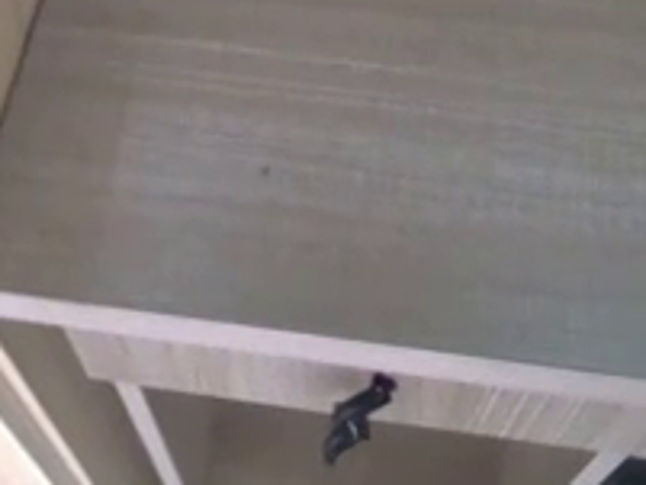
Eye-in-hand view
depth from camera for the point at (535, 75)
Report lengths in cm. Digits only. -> 45.8
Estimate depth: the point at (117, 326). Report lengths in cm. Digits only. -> 42.2
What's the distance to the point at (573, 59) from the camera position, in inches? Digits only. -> 18.3
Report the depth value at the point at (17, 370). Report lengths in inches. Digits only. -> 20.2
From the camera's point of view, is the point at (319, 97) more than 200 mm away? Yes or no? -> yes
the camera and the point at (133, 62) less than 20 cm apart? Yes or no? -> no
